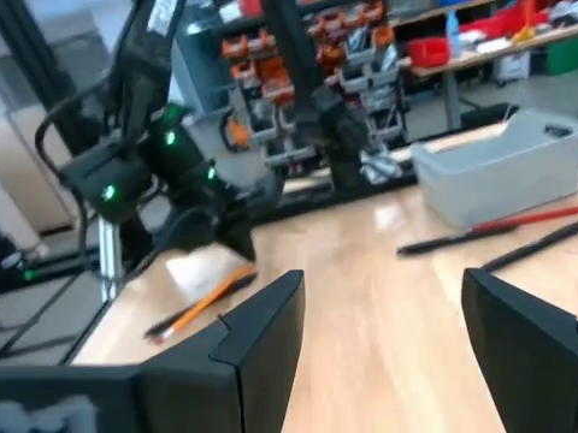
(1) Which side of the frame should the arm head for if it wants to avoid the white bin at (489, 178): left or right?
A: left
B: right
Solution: A
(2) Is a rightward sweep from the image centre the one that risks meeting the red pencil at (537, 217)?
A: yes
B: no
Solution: A
